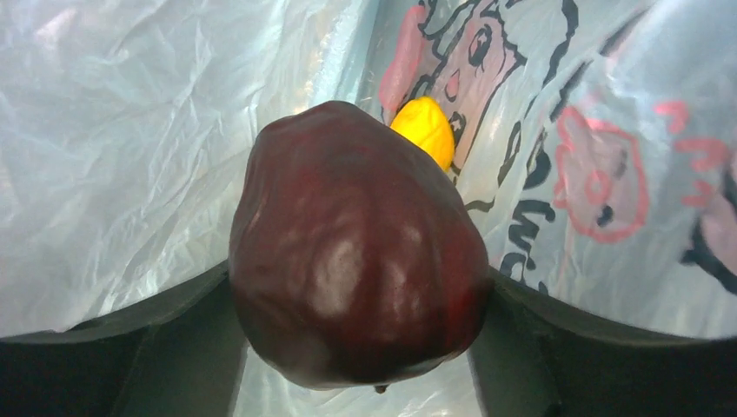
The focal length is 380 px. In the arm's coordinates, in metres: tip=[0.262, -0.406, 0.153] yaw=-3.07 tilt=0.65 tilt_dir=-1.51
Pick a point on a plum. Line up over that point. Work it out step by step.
Plum: pixel (356, 243)
Spot straight below the gripper: (355, 256)
Offset right in the image: about 0.000 m
Offset up in the image: about 0.024 m
Image right, in the arm's axes = (cos(yaw), sin(yaw)) = (cos(-3.07), sin(-3.07)) = (-0.997, -0.072)
Image up, in the arm's axes = (-sin(yaw), cos(yaw)) = (0.072, -0.997)
Move = offset right * image right + offset up * image up = 0.000 * (-0.997, -0.072) + 0.024 * (0.072, -0.997) = (0.002, -0.024) m
Target = tip + move = (0.262, -0.406) + (0.002, -0.024) = (0.264, -0.430) m
Length of the move = sqrt(0.002^2 + (-0.024)^2) = 0.024 m
Lined up to begin with (within 0.02 m)? 0.024 >= 0.02, so no
